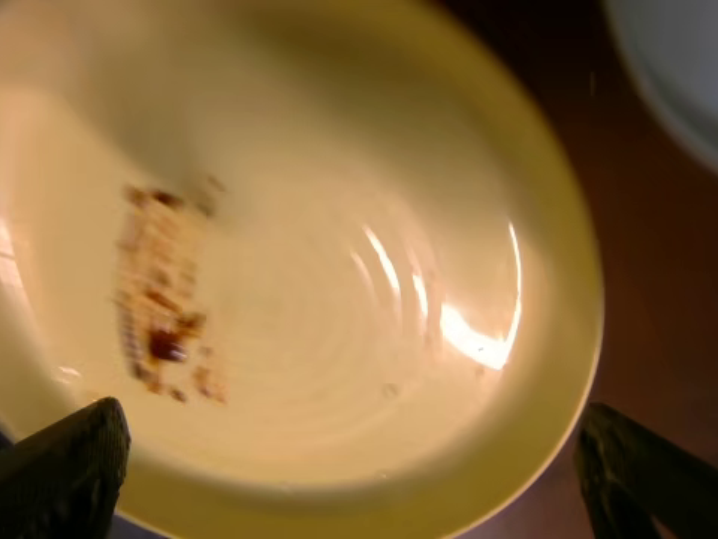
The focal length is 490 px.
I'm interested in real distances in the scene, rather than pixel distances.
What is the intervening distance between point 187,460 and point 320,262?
0.091 meters

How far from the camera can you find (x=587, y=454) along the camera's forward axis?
9.6 centimetres

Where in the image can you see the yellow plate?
(290, 270)

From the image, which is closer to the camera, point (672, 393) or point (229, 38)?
point (229, 38)

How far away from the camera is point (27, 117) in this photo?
0.126 meters

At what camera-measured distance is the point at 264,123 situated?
0.415ft

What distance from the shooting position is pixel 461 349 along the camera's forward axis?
0.146 metres

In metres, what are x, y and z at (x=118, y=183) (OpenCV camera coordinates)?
(-0.067, -0.024, 0.134)

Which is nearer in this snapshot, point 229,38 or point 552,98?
point 229,38

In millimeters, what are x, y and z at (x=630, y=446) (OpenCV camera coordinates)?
(45, 29, 81)

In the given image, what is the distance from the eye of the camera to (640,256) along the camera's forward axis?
0.170 m

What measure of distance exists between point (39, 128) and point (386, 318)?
110 millimetres

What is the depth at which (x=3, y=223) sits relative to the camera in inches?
5.42

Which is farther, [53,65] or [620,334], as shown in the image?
[620,334]

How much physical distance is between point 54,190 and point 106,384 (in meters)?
0.066

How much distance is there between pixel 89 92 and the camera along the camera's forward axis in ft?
0.405

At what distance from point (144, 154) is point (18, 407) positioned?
9.7 cm

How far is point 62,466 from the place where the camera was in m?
0.076
